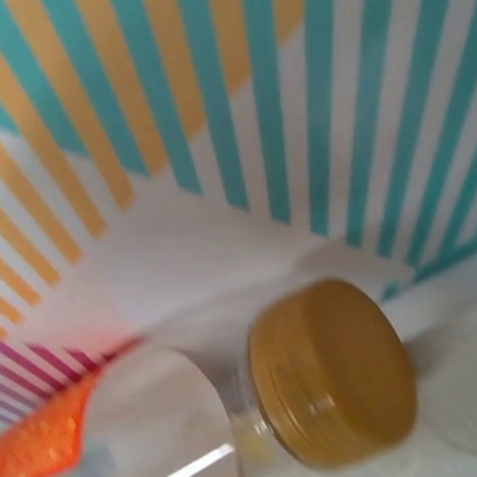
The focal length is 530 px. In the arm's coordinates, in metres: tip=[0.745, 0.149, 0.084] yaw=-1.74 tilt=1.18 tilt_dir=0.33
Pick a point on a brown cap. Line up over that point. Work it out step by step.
Brown cap: pixel (331, 373)
Spot straight below the gripper: (336, 406)
Error right in the picture ≈ 0.001 m
Error up in the picture ≈ 0.006 m
Picture right, in the arm's axes = (cos(yaw), sin(yaw)) = (cos(-1.74), sin(-1.74)) = (-0.168, -0.986)
Picture up, in the arm's axes = (-sin(yaw), cos(yaw)) = (0.986, -0.168)
Move = error right * picture right + error up * picture up = 0.001 * (-0.168, -0.986) + 0.006 * (0.986, -0.168) = (0.006, -0.002) m
Goal = tip + move = (0.745, 0.149) + (0.006, -0.002) = (0.751, 0.147) m
Length of the move = sqrt(0.006^2 + (-0.002)^2) = 0.006 m
Lined up to begin with (within 0.02 m)? 0.006 < 0.02, so yes
